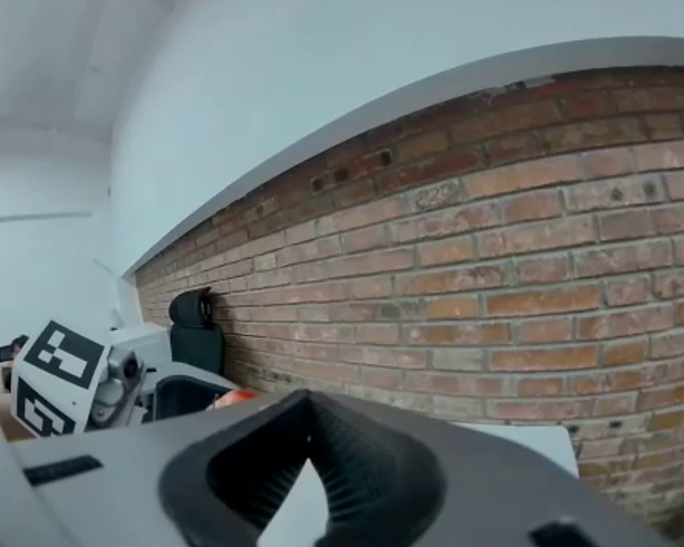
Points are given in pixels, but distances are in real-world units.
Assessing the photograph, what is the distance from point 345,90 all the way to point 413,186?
0.229 metres

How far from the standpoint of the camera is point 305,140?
17.44 inches

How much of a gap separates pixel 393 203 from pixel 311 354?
0.468m

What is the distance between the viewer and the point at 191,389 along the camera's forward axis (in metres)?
0.190

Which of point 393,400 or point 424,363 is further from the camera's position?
point 393,400

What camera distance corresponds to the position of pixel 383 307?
535 millimetres

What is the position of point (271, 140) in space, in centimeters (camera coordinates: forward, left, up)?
(47.4, 15.4, 30.2)

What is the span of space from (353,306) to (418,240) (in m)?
0.219

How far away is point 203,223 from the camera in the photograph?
3.002 feet

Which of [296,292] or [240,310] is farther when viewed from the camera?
[240,310]

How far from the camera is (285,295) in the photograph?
691 millimetres

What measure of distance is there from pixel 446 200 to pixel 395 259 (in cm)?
16.1

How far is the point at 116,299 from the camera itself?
1690 mm

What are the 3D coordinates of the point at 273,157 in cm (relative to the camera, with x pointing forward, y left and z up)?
(48.2, 15.1, 26.3)

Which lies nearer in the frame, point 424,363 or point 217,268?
point 424,363

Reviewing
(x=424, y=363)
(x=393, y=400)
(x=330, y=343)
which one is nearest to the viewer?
(x=424, y=363)

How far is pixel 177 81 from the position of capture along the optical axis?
723mm

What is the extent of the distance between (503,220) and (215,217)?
0.938 metres

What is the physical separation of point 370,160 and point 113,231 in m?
2.580

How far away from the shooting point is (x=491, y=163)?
0.384m

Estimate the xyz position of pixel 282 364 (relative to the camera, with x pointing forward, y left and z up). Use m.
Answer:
(0.737, 0.198, -0.308)

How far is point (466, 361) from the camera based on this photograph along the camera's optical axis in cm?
44.6

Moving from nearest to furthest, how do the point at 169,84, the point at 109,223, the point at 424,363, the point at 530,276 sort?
the point at 530,276
the point at 424,363
the point at 169,84
the point at 109,223
